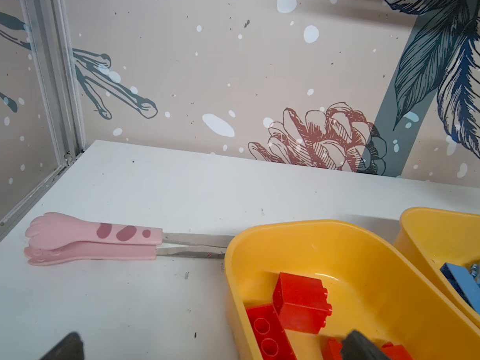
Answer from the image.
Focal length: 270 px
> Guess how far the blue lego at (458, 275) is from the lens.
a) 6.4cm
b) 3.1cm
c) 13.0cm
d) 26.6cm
d)
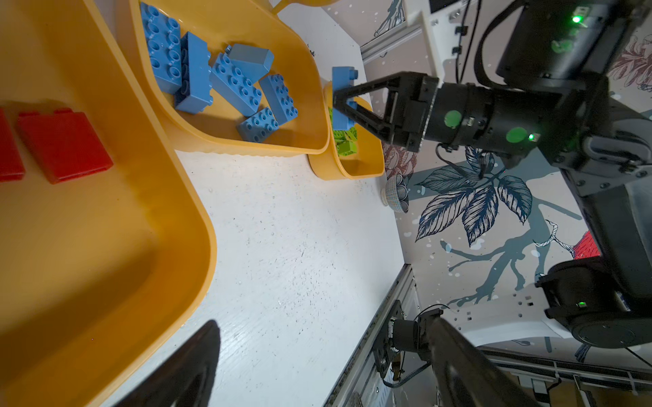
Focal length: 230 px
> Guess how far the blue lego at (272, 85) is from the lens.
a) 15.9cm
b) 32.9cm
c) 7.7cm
b)
